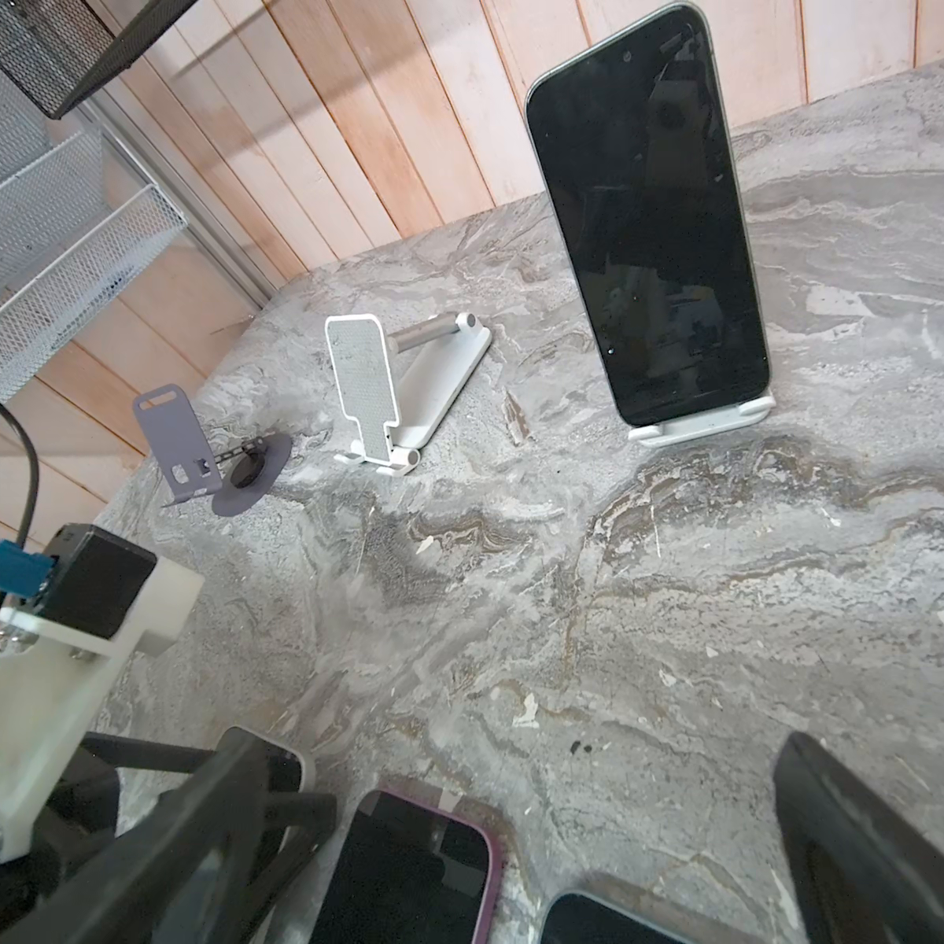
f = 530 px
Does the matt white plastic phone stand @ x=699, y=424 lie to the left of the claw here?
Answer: No
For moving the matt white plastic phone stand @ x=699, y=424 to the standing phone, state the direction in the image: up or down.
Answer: Up
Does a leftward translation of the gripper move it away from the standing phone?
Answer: Yes
